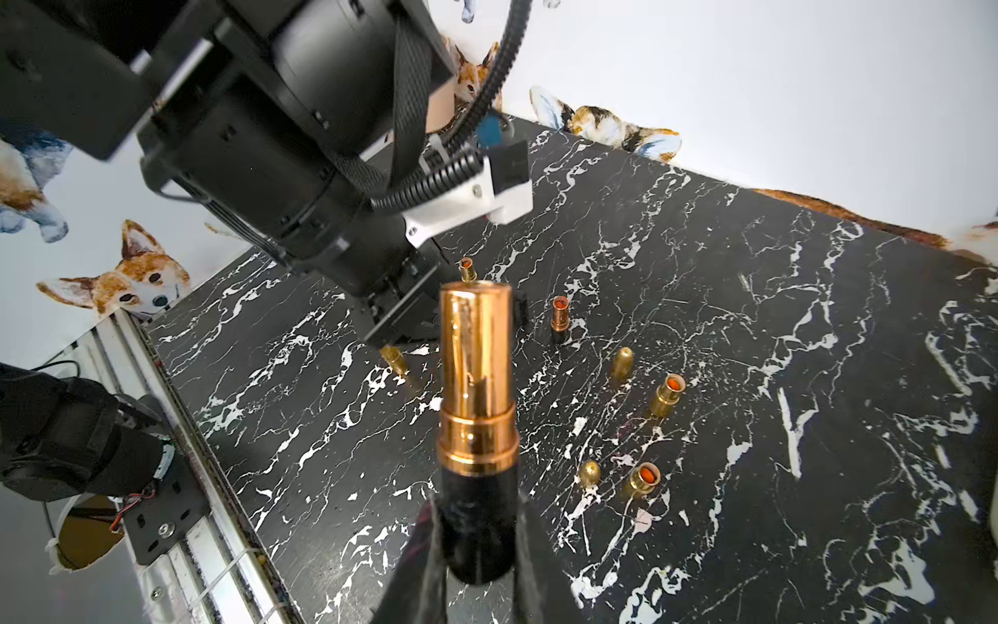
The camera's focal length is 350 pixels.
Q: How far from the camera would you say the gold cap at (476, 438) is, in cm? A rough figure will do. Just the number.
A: 7
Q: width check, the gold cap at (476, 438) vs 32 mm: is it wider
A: no
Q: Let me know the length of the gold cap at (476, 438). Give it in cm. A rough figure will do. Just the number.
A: 4
